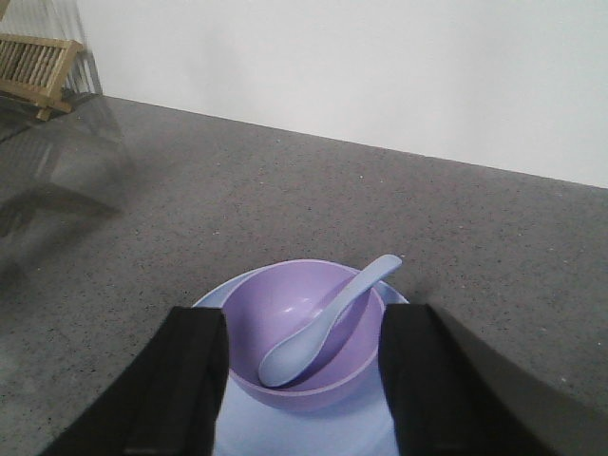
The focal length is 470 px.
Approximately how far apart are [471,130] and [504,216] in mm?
136

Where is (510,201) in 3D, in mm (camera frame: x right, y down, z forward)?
(247, -13, 560)

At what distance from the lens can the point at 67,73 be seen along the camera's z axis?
40.60 inches

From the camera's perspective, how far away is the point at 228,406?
0.37 meters

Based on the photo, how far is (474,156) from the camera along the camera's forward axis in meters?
0.63

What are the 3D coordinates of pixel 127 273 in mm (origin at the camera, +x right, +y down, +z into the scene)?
(-195, 67, 526)

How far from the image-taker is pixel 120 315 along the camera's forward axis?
47.2 cm

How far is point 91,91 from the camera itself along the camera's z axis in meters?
1.03

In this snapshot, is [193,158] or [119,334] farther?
[193,158]

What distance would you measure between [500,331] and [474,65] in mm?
328

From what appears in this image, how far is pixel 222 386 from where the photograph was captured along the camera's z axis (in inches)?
4.37

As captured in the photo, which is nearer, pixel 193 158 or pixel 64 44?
pixel 193 158

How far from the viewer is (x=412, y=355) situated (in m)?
0.09

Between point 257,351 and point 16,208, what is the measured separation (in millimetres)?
466

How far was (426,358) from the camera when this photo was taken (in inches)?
3.67

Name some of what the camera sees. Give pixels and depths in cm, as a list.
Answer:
- round shallow light-blue plate (285, 423): 35.8 cm
- small round lavender-purple plastic bowl (275, 306): 42.2 cm
- short pale blue-grey plastic spoon (328, 318): 38.3 cm

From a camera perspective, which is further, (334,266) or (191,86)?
(191,86)

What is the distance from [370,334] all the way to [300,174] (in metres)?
0.32
